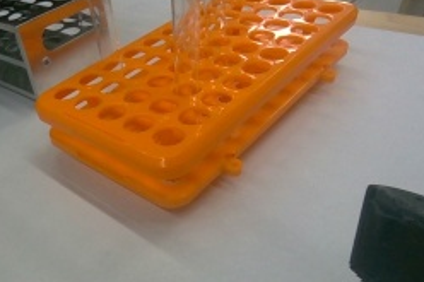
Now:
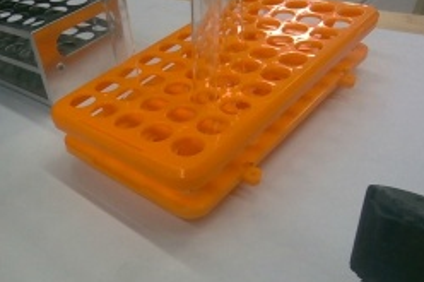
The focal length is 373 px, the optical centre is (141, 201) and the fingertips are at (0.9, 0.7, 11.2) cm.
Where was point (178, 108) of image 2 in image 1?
[161, 100]
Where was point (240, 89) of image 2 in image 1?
[221, 82]
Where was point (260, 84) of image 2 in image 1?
[241, 77]
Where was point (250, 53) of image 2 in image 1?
[233, 48]
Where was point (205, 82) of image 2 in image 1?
[188, 75]
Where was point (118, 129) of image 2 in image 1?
[102, 120]
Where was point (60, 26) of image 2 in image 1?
[46, 21]
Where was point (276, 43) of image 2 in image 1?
[258, 38]
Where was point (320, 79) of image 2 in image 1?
[300, 73]
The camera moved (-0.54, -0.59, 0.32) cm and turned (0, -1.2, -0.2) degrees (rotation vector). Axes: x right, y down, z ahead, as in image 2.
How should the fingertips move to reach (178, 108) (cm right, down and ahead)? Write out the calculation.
In image 1: (161, 100)
Lens distortion: small
Corrected for the turn = (161, 100) rotated by (0, 1.2, 0.2) degrees = (169, 100)
Parallax in x = 169 - 178 = -9 px, too small to triangulate
Depth ~ 22.8 cm
Right of the camera = (x - centre x) * depth / focal length = (178 - 141) * 22.8 / 373 = 2.3 cm
Down from the camera = (y - centre y) * depth / focal length = (108 - 201) * 22.8 / 373 = -5.7 cm
Offset = (right, down, depth) - fingertips = (2.3, -5.7, 22.8) - (0.9, 0.7, 11.2) = (1.4, -6.4, 11.6) cm
Between the fingers? no
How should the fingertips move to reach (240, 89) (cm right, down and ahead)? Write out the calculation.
In image 1: (221, 82)
Lens distortion: small
Corrected for the turn = (221, 82) rotated by (0, 1.2, 0.2) degrees = (230, 82)
Parallax in x = 230 - 240 = -10 px
Pixels from centre = 230 - 141 = 89 px
Depth = (focal length * move right - pixels from centre * move ahead) / parallax = (373 * (-0.54) - 89 * 0.32) / (-10) = (-201.42 - 28.48) / (-10) = -229.9 / (-10) = 23.0 cm
Right of the camera = (x - centre x) * depth / focal length = (240 - 141) * 23.0 / 373 = 6.1 cm
Down from the camera = (y - centre y) * depth / focal length = (89 - 201) * 23.0 / 373 = -6.9 cm
Offset = (right, down, depth) - fingertips = (6.1, -6.9, 23.0) - (0.9, 0.7, 11.2) = (5.2, -7.6, 11.8) cm
Between the fingers? no
